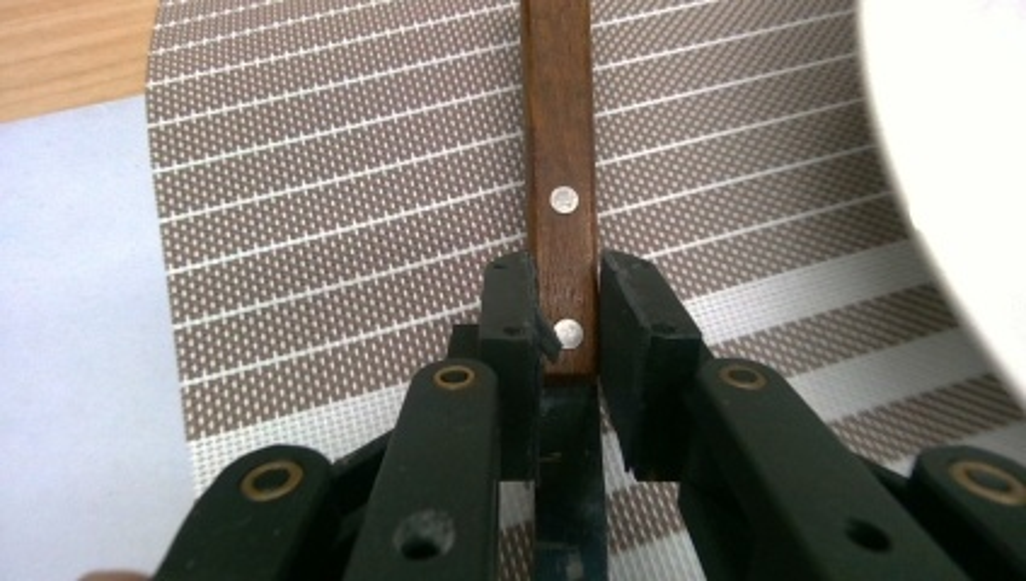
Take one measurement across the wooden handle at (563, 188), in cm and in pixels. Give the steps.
Physical size ≈ 1.2 cm
Edges: (531, 190), (594, 188)
Size in pixels = √((594 - 531)² + (190 - 188)²) = 63 px
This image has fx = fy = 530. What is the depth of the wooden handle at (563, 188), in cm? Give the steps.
Distance from the camera = focal length · physical size / size in pixels = 530 · 1.2 / 63 = 10.1 cm
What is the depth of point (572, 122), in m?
0.11
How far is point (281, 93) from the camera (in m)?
0.13
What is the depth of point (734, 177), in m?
0.13
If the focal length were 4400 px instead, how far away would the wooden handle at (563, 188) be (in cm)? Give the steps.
Distance from the camera = focal length · physical size / size in pixels = 4400 · 1.2 / 63 = 83.8 cm
